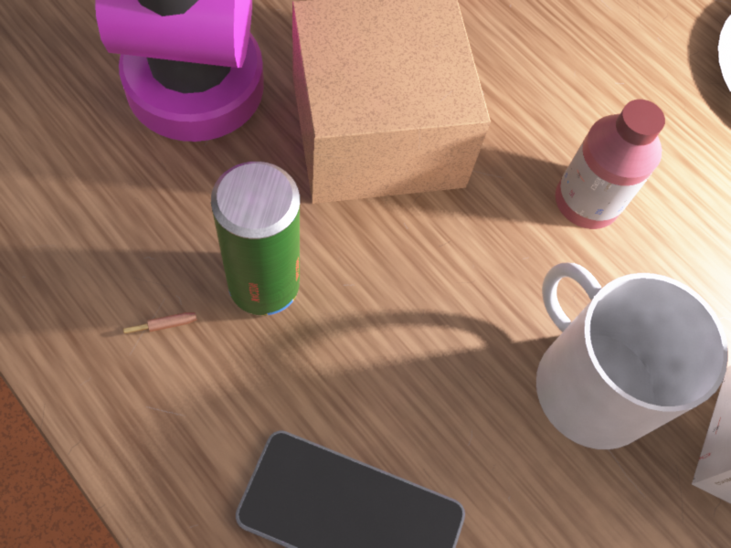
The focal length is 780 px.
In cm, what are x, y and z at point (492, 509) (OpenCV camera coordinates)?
(8.6, 16.1, 53.3)

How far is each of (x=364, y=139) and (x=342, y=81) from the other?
0.154ft

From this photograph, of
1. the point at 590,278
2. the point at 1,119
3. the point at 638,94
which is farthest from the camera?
the point at 638,94

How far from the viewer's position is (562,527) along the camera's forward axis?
20.91 inches

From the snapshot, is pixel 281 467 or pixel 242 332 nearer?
pixel 281 467

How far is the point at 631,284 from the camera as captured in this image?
503 mm

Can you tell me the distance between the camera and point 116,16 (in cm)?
53.1

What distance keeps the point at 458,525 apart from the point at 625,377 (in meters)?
0.169

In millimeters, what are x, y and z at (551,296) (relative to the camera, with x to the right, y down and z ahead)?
(133, 16, 557)

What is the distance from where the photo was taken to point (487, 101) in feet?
2.214

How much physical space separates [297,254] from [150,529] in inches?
8.04

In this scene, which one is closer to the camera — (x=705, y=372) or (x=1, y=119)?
(x=705, y=372)

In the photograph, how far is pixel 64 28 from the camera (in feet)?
2.204

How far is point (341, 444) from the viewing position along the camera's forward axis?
0.543 m

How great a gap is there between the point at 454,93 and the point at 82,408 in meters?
0.343

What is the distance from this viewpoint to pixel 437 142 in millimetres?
567

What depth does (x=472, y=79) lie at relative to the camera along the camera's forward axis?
568 millimetres

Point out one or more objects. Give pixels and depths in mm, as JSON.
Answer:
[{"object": "can", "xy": [259, 236], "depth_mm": 459}, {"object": "mug", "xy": [634, 350], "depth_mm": 582}, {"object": "phone", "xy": [341, 502], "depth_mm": 519}, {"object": "bottle", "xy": [611, 165], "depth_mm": 556}]
